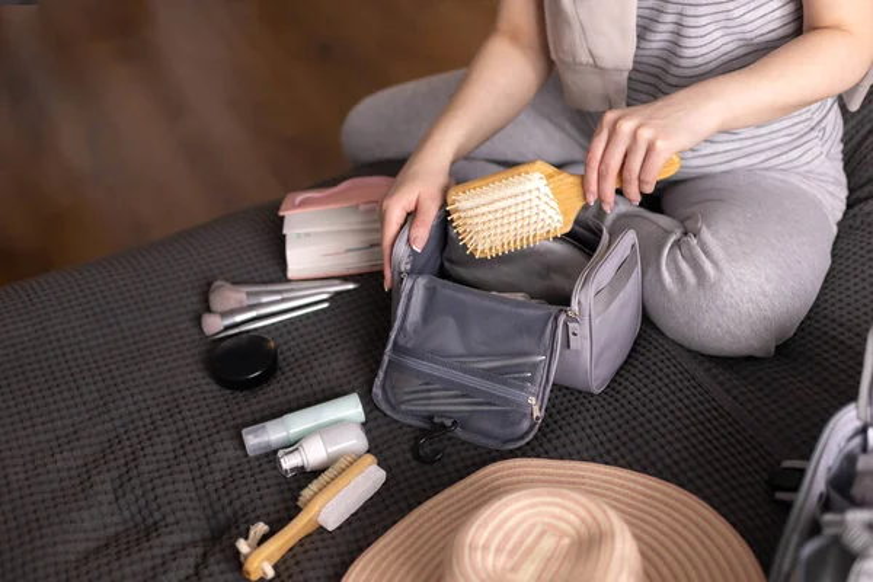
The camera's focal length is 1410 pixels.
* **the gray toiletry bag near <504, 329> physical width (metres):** 0.23
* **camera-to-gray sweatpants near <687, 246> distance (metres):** 1.48
